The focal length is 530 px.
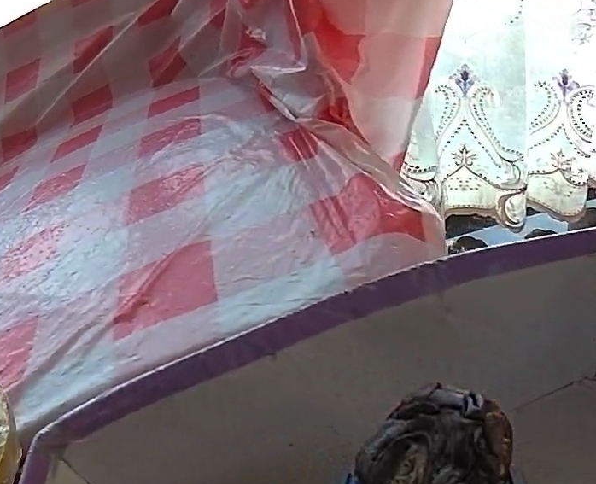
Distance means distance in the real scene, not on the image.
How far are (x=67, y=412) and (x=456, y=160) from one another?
1009 millimetres

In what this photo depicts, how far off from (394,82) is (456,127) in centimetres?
70.0

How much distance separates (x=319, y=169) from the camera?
1.048 feet

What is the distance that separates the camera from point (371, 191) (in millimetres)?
274

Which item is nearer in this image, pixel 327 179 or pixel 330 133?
pixel 327 179

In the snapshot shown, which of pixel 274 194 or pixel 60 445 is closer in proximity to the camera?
pixel 60 445

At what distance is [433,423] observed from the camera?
0.348ft

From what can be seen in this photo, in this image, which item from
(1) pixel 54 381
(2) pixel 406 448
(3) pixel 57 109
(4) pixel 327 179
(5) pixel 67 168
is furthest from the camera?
(3) pixel 57 109

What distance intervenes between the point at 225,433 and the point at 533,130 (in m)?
0.989

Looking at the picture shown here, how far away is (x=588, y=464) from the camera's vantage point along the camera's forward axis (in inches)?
9.05

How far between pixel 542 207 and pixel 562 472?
983mm

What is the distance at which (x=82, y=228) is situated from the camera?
35.5 cm

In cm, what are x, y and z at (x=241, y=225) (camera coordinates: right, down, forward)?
(-3.1, -1.0, 29.1)

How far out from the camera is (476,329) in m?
0.237

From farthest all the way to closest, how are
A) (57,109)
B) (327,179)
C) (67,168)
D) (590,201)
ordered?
(590,201), (57,109), (67,168), (327,179)

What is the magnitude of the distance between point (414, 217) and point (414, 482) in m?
0.177

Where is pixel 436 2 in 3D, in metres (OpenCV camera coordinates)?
(0.091, -0.185, 0.360)

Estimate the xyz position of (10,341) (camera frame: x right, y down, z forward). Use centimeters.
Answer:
(-17.1, 4.6, 27.3)

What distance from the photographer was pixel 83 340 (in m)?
0.250

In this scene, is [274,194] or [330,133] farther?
[330,133]

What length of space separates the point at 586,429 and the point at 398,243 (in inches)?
5.97

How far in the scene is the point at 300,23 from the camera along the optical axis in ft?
1.170

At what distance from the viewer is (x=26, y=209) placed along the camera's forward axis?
428 millimetres
